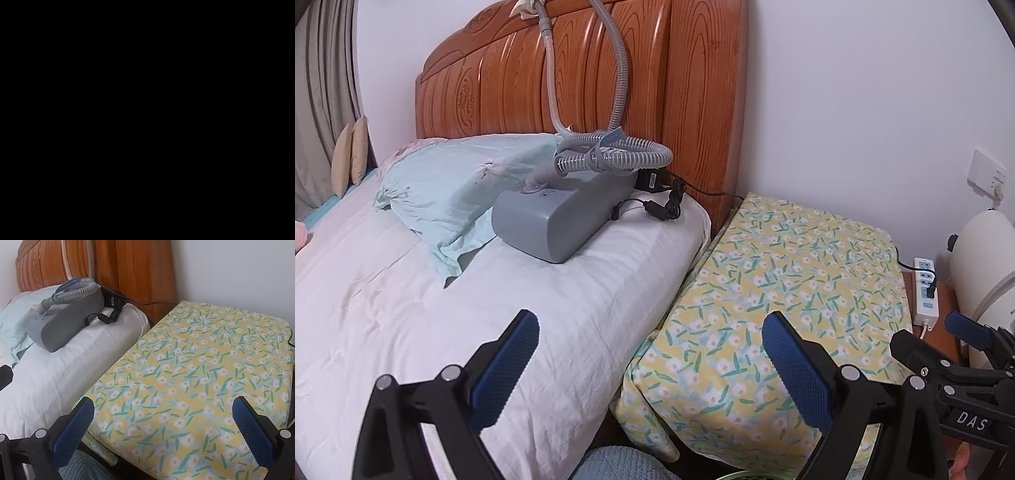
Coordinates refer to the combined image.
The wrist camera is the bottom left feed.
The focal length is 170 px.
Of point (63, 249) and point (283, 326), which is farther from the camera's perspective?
point (63, 249)

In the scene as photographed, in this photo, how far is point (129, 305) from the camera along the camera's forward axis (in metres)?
0.52

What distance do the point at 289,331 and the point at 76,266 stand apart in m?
0.78

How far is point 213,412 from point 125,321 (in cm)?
33.7

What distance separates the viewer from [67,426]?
7.6 cm

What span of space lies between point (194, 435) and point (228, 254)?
506mm

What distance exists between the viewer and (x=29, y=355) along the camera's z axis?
432 millimetres

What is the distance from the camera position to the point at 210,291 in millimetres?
521

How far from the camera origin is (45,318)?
0.39m

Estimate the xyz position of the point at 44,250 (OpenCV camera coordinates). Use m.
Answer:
(-0.610, -0.602, 0.662)

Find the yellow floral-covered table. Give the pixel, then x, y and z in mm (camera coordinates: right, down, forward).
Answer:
[189,368], at (91, 18, 352)

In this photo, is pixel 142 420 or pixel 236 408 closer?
pixel 236 408

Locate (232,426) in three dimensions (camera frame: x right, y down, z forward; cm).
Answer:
(13.9, 11.3, 23.8)

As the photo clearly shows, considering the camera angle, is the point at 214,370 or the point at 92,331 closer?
the point at 214,370

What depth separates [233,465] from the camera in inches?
7.53

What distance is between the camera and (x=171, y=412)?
0.29 metres

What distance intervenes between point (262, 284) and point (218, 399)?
0.40 meters

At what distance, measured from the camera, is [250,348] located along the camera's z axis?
34.9cm
